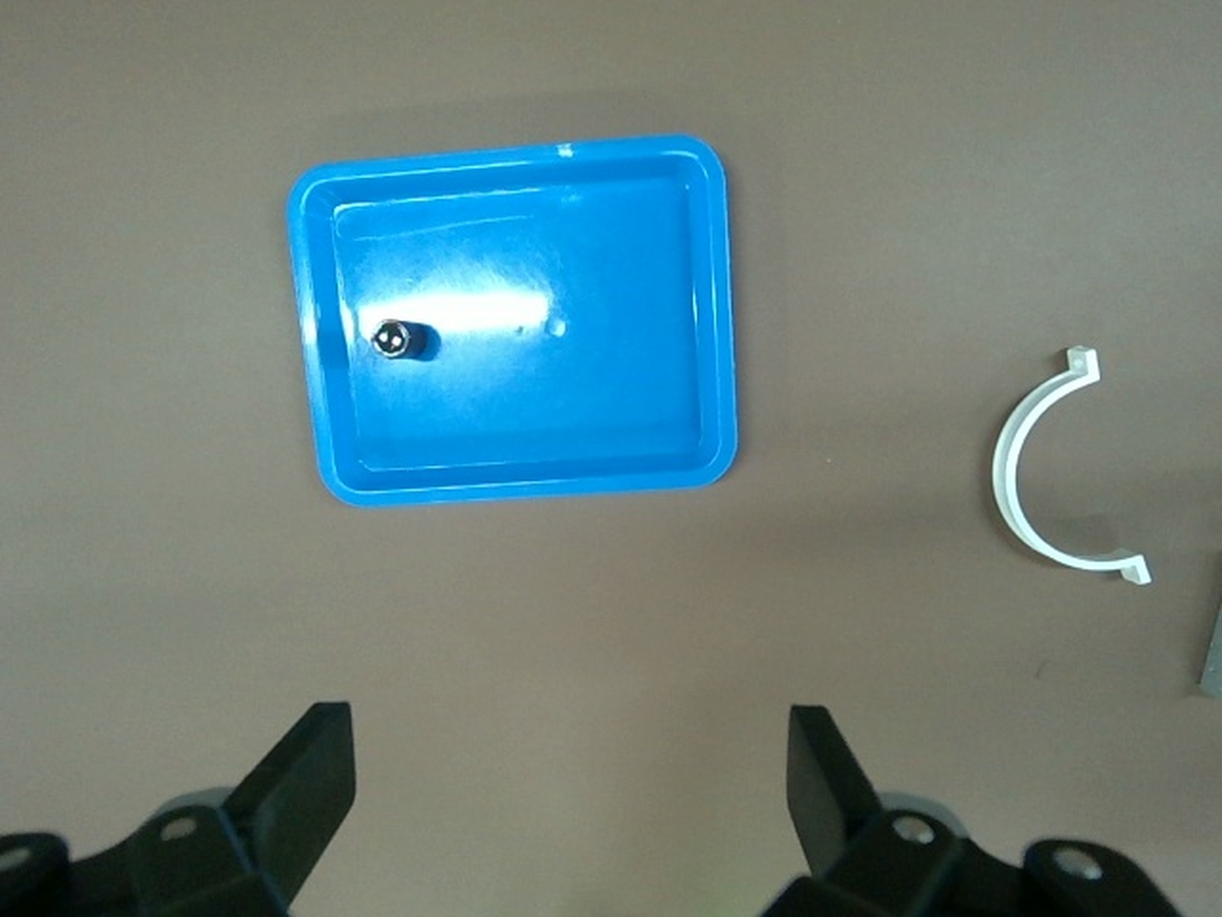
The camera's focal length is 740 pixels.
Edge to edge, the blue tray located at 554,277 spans 33.2 cm.
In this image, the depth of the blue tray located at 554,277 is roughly 58.6 cm.
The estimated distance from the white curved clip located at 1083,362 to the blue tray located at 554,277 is 41.5 cm.
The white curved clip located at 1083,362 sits 56.6 cm from the camera.
